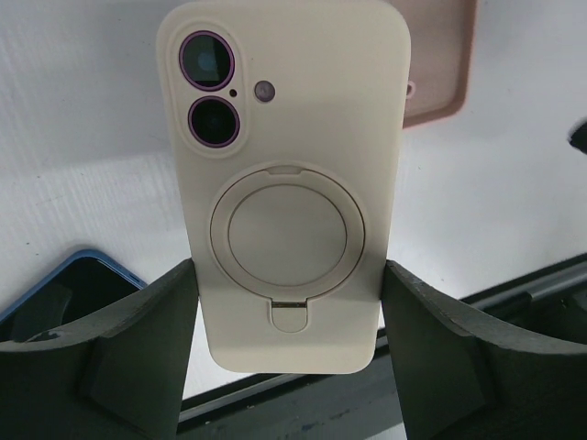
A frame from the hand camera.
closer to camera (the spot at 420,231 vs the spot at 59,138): spot at 59,138
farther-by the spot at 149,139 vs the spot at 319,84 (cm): 8.9
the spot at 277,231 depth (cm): 12.4
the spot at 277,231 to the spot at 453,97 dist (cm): 18.9
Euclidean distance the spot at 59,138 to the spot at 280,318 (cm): 14.2
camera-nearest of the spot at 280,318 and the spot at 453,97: spot at 280,318
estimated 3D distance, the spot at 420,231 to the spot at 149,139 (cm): 21.5
